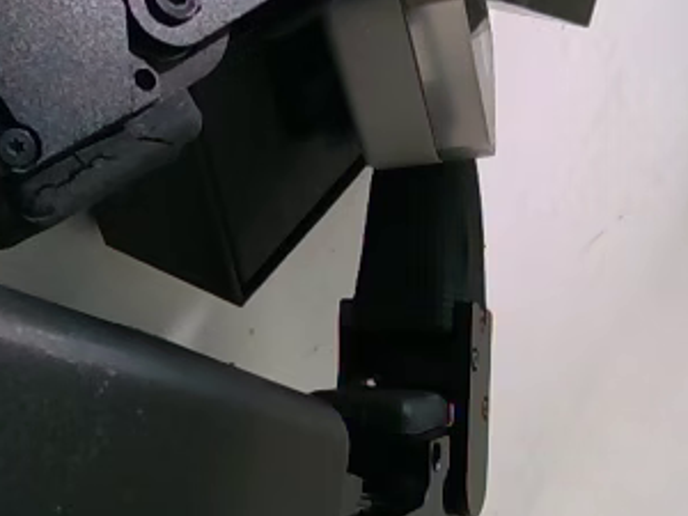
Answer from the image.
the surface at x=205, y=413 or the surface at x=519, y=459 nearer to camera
The surface at x=205, y=413
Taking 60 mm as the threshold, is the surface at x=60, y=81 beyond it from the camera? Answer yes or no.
Yes
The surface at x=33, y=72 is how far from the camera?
79 mm
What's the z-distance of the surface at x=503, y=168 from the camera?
399 mm
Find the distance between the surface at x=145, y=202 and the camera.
164 mm
